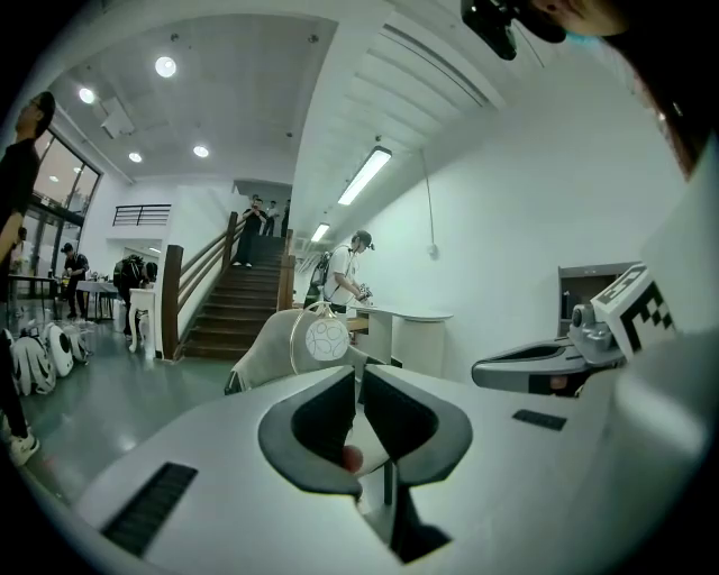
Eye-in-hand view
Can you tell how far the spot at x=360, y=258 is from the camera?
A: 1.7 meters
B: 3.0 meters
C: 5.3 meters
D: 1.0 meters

B

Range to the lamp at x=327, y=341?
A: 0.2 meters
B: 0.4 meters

B

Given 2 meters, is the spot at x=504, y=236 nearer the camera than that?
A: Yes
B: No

A

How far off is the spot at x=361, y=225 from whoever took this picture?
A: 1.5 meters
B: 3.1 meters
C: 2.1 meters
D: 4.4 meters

B

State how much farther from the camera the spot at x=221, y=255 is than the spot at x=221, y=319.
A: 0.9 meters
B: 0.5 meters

A

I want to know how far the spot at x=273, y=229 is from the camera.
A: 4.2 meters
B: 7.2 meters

A

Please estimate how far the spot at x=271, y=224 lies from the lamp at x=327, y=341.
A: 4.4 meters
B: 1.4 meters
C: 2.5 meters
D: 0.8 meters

A

